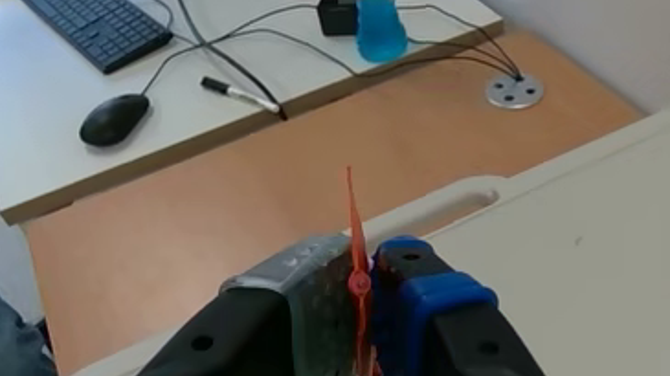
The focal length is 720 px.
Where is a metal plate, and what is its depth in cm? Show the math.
Position in the image: (509, 94)
Endpoints: (487, 91), (544, 91)
Span in the image = 544 - 487 = 57 px
Actual span ≈ 7.3 cm
Depth = focal length * actual span / span in the image = 720 * 7.3 / 57 = 92.2 cm
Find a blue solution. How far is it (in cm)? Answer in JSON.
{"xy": [382, 41], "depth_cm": 98.5}
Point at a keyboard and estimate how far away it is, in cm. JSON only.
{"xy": [101, 22], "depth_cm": 110.3}
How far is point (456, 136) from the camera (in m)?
0.878
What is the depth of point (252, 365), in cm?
9.3
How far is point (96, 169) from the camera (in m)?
0.878
